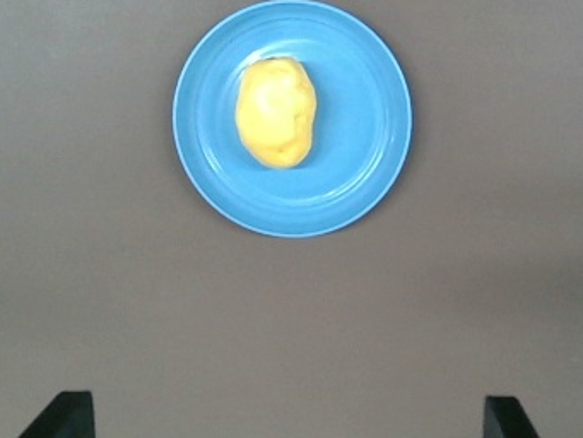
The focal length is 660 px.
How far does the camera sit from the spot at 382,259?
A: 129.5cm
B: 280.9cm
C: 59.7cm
C
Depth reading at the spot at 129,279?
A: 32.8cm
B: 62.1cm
B
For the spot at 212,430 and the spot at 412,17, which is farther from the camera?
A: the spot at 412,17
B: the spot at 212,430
B
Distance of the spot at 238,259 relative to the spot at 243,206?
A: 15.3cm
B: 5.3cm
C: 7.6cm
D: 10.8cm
B
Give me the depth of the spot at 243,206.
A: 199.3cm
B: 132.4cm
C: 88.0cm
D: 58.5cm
D
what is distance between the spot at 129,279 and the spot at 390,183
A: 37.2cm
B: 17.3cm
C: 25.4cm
C
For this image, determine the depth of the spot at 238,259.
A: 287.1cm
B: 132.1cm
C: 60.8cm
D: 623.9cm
C
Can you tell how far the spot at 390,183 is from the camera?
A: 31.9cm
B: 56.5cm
B
